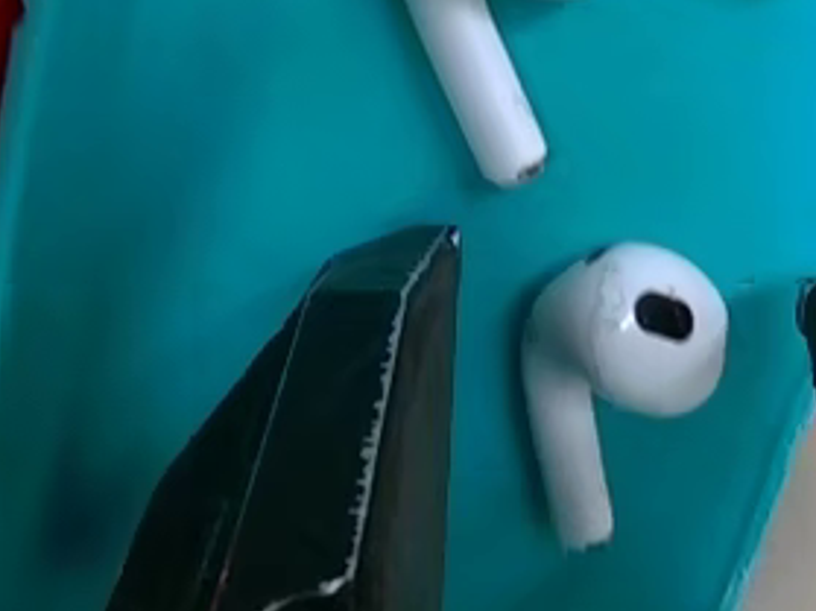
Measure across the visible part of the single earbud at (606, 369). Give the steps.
Actual size ~ 2.4 cm
Endpoints: (538, 467), (686, 257)
Size in pixels = sqrt((686 - 538)**2 + (467 - 257)**2) = 257 px
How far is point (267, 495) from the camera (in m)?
0.07
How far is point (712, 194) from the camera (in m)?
0.10
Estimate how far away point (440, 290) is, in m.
0.10
